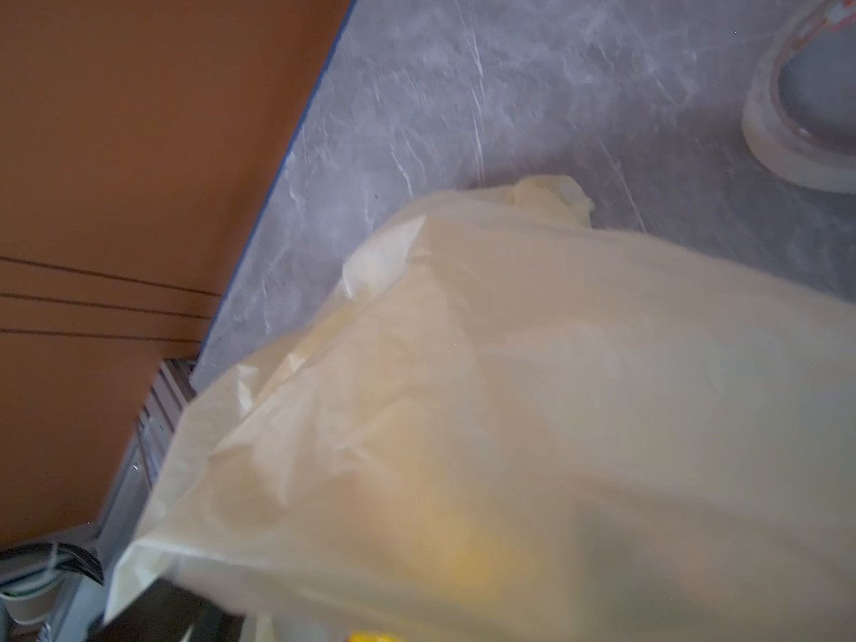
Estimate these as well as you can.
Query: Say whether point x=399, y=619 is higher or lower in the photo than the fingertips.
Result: lower
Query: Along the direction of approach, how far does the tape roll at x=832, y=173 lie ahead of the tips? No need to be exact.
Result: 11 centimeters
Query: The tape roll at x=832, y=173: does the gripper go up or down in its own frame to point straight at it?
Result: up
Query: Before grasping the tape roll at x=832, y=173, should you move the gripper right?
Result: yep
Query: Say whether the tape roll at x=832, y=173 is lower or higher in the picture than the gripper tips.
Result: higher
